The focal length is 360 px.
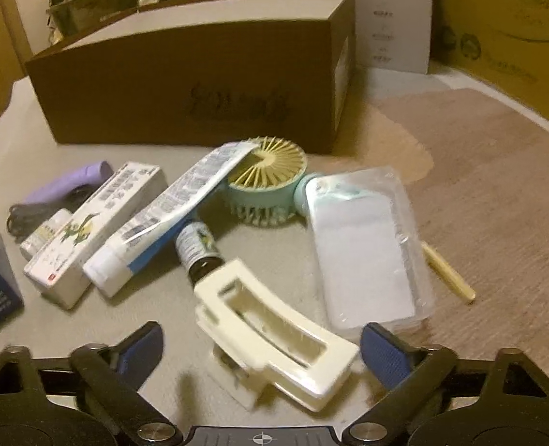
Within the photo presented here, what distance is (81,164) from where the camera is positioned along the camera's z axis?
1.136 ft

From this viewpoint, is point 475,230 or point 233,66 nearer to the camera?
point 475,230

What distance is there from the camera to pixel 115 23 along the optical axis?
449mm

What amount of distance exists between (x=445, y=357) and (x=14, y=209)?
0.33m

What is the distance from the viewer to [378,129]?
0.34m

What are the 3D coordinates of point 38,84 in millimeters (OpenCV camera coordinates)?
(-268, -164, 330)

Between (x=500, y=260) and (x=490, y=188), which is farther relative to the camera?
(x=490, y=188)

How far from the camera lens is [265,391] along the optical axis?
0.537 feet

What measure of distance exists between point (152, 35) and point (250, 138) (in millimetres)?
127

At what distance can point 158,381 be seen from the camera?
0.17m

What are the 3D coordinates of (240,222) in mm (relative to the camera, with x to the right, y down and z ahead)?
(-24, 0, 256)

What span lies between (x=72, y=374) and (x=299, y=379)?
0.09m

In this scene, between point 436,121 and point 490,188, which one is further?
point 436,121

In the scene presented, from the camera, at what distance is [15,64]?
1360 mm

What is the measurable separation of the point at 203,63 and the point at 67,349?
0.778 ft

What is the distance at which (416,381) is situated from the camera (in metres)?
0.07

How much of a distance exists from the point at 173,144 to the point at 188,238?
0.542 feet

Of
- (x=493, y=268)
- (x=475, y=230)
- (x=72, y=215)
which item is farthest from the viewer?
(x=72, y=215)

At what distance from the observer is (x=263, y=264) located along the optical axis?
0.23m

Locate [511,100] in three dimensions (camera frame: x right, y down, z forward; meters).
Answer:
(0.320, -0.169, 0.393)

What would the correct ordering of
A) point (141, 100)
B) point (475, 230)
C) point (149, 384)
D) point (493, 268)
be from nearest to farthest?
point (149, 384)
point (493, 268)
point (475, 230)
point (141, 100)

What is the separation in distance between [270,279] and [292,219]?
54mm

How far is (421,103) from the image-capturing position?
1.244 feet
